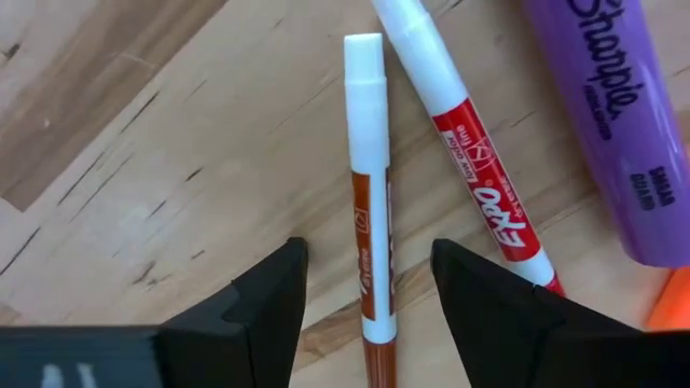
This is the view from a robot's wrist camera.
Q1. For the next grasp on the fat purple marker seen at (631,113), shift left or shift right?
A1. Right, as far as I can tell.

